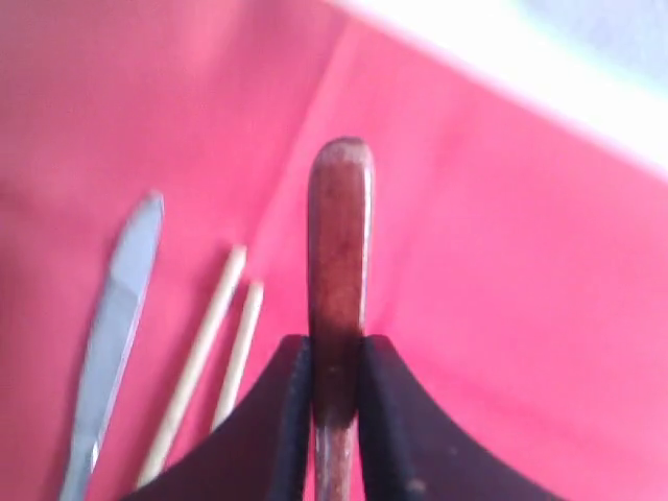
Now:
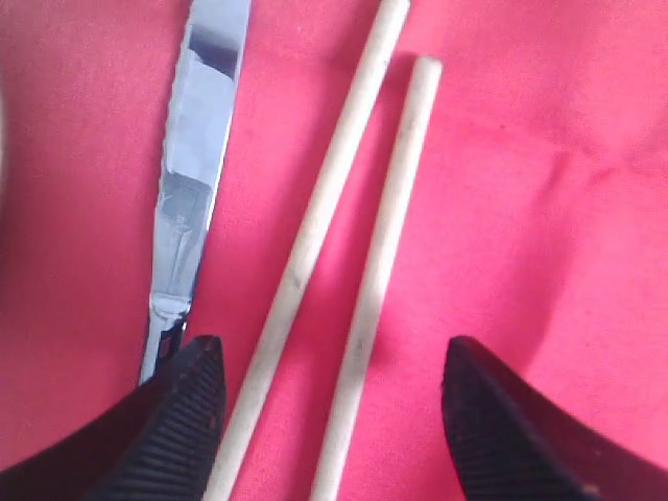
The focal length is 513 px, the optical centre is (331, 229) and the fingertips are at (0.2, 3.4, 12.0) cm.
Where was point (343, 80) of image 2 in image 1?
[205, 297]
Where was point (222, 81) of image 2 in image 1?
[133, 297]
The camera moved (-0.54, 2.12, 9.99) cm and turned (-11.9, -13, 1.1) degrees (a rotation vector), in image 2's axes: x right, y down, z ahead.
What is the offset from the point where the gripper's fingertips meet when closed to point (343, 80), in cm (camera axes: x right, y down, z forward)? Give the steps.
In image 1: (205, 297)
Lens distortion: small
With the camera's turn undone = (205, 297) rotated by (11.9, 13, -1.1) degrees = (325, 190)
Parallax in y = 190 - 80 = 110 px
Pixels from centre = 190 - 229 = -39 px
Depth = (focal length * move down - pixels from centre * move ahead) / parallax = (513 * 2.12 - (-39) * 9.99) / 110 = (1087.56 - (-389.61)) / 110 = 1477.17 / 110 = 13.4 cm
Right of the camera = (x - centre x) * depth / focal length = (343 - 331) * 13.4 / 513 = 0.3 cm
Down from the camera = (y - centre y) * depth / focal length = (80 - 229) * 13.4 / 513 = -3.9 cm
Offset = (right, down, depth) - fingertips = (0.3, -3.9, 13.4) - (0.2, 3.4, 12.0) = (0.1, -7.3, 1.4) cm
Would closing now pinch that exact spot? no
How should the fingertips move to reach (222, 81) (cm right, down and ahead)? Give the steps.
In image 1: (133, 297)
Lens distortion: small
With the camera's turn undone = (133, 297) rotated by (11.9, 13, -1.1) degrees = (259, 191)
Parallax in y = 191 - 81 = 110 px
Pixels from centre = 191 - 229 = -38 px
Depth = (focal length * move down - pixels from centre * move ahead) / parallax = (513 * 2.12 - (-38) * 9.99) / 110 = (1087.56 - (-379.62)) / 110 = 1467.18 / 110 = 13.3 cm
Right of the camera = (x - centre x) * depth / focal length = (222 - 331) * 13.3 / 513 = -2.8 cm
Down from the camera = (y - centre y) * depth / focal length = (81 - 229) * 13.3 / 513 = -3.8 cm
Offset = (right, down, depth) - fingertips = (-2.8, -3.8, 13.3) - (0.2, 3.4, 12.0) = (-3.0, -7.2, 1.3) cm
Would closing now pinch that exact spot? no
